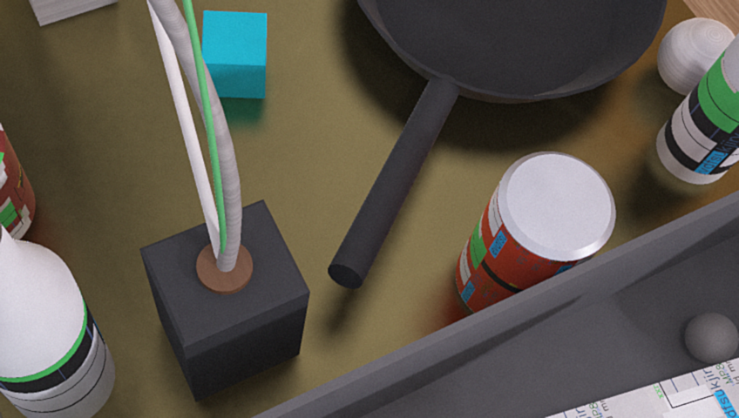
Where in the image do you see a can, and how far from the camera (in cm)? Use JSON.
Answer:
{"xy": [534, 227], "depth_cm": 48.8}

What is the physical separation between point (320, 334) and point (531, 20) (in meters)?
0.295

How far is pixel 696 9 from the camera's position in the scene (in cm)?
96.1

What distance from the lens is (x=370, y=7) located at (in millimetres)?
657

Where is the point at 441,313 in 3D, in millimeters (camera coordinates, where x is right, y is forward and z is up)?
(46, 591, -67)

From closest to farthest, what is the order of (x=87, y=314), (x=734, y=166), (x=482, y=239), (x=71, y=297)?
(x=71, y=297) < (x=87, y=314) < (x=482, y=239) < (x=734, y=166)

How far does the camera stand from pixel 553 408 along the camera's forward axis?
22.45 inches

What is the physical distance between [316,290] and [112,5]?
0.260 metres

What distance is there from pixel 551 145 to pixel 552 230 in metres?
0.178

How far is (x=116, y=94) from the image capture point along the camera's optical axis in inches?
24.84

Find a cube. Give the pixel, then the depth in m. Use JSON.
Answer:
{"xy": [235, 52], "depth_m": 0.606}

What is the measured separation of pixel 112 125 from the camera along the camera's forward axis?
62.0 cm

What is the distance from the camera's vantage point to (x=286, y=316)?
0.481 meters

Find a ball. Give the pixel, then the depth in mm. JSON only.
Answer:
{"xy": [691, 51], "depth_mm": 642}

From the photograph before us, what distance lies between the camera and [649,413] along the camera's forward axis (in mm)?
476

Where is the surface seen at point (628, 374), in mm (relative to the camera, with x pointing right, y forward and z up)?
(165, 585, -106)

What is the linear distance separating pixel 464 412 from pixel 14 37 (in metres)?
0.400

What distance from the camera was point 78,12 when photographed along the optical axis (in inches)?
25.64

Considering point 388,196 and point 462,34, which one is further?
point 462,34

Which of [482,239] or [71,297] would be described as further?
[482,239]
